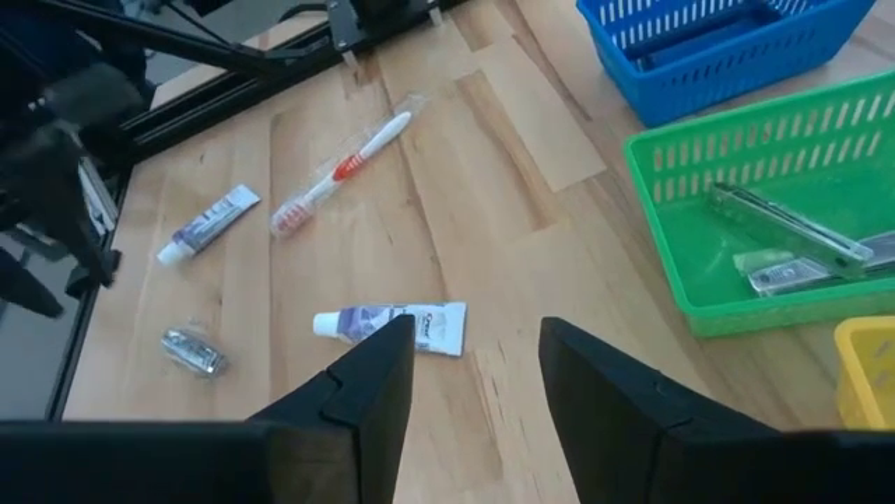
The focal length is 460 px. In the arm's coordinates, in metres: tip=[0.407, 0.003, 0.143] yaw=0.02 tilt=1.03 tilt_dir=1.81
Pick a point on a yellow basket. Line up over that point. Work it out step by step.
Yellow basket: at (864, 335)
Going straight down, the gripper lands at: (570, 462)
Gap right in the picture ≈ 0.120 m
Gap up in the picture ≈ 0.026 m
Picture right, in the arm's axes = (cos(yaw), sin(yaw)) = (cos(0.02), sin(0.02)) = (1.000, 0.020)
Picture up, in the arm's axes = (-sin(yaw), cos(yaw)) = (-0.020, 1.000)
Move = gap right · picture right + gap up · picture up = 0.120 · (1.000, 0.020) + 0.026 · (-0.020, 1.000) = (0.119, 0.028) m
Goal = tip + move = (0.407, 0.003) + (0.119, 0.028) = (0.526, 0.031) m
Length of the move = √(0.119² + 0.028²) = 0.122 m
Already lined up (within 0.02 m)? 0.122 ≥ 0.02, so no
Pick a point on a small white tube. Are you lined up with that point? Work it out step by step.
Small white tube: at (190, 238)
Going straight down, the gripper lands at: (570, 462)
Gap right in the picture ≈ -0.299 m
Gap up in the picture ≈ 0.200 m
Picture right, in the arm's axes = (cos(yaw), sin(yaw)) = (cos(0.02), sin(0.02)) = (1.000, 0.020)
Picture up, in the arm's axes = (-sin(yaw), cos(yaw)) = (-0.020, 1.000)
Move = gap right · picture right + gap up · picture up = -0.299 · (1.000, 0.020) + 0.200 · (-0.020, 1.000) = (-0.303, 0.194) m
Goal = tip + move = (0.407, 0.003) + (-0.303, 0.194) = (0.104, 0.197) m
Length of the move = √((-0.303)² + 0.194²) = 0.360 m
Lined up (within 0.02 m)? 0.360 ≥ 0.02, so no
